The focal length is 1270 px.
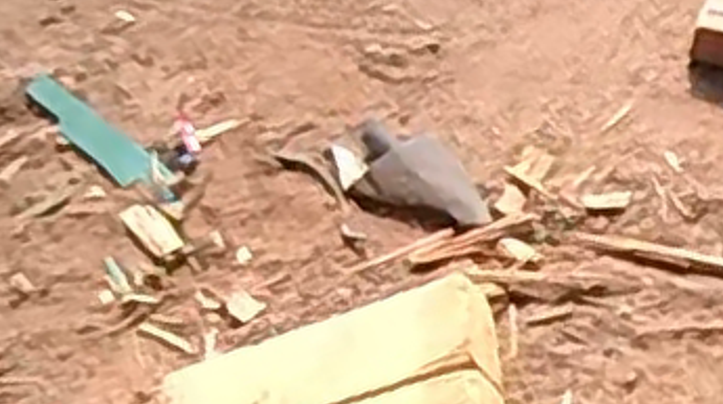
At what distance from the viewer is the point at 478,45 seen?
0.756 meters

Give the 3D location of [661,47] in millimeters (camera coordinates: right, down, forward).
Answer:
(175, -91, 733)

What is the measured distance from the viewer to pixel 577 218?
0.657 metres

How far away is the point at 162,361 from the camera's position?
637 mm

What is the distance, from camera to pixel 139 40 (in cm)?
79.4

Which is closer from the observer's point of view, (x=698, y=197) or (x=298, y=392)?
(x=298, y=392)

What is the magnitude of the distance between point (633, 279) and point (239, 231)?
0.213 m

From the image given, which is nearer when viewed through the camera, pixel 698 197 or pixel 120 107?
pixel 698 197

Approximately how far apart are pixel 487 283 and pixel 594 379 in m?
0.075

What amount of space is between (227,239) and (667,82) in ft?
0.861

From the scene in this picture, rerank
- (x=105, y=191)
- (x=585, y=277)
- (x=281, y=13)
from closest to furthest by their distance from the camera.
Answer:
(x=585, y=277)
(x=105, y=191)
(x=281, y=13)

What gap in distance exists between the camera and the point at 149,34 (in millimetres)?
796

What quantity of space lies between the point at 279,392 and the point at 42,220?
0.300m

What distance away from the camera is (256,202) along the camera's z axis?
70.4 centimetres

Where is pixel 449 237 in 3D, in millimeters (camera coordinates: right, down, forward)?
(45, 18, 655)

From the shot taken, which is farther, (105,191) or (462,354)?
(105,191)

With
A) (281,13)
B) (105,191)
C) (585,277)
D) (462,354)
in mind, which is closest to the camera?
(462,354)

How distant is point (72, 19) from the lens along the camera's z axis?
813 mm

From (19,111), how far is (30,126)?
0.016 meters

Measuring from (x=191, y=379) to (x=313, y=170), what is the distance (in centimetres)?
25.2

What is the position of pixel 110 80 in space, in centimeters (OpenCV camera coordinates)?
(-14.9, -7.2, 77.3)

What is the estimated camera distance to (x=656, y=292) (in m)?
0.623

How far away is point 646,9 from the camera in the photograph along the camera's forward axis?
2.484 feet
